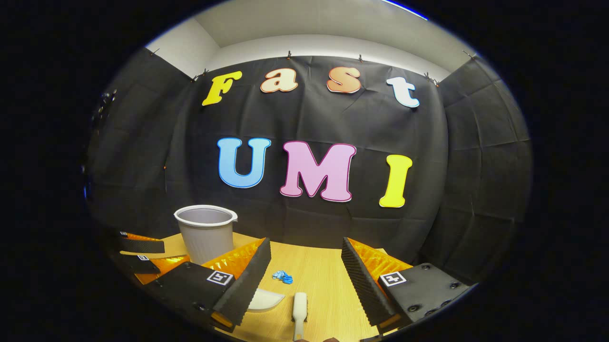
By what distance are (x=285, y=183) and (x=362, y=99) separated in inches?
25.13

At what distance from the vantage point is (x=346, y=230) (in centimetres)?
65.2

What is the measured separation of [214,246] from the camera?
0.35 meters

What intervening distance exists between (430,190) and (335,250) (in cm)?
61.9

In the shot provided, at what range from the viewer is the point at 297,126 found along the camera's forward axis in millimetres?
698

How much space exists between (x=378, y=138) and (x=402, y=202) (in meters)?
0.37

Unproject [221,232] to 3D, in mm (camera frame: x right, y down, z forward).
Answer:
(-253, 196, 377)

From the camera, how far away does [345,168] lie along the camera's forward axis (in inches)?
25.64

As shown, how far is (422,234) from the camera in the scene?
0.60 m

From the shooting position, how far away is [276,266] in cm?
48.7

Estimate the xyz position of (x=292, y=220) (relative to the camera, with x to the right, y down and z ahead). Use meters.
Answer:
(-0.061, 0.242, 0.683)

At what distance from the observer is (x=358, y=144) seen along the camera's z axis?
65.8 centimetres

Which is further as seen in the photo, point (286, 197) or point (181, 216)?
point (286, 197)

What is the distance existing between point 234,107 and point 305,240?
90.7cm

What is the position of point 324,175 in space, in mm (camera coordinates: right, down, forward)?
(85, 6, 661)

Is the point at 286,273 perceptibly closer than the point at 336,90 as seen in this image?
Yes

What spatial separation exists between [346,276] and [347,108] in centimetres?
85.3

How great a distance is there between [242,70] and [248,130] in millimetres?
585

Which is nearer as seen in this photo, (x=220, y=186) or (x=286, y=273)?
(x=286, y=273)

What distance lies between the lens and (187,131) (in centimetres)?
74.5

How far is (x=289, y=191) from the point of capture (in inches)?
26.74
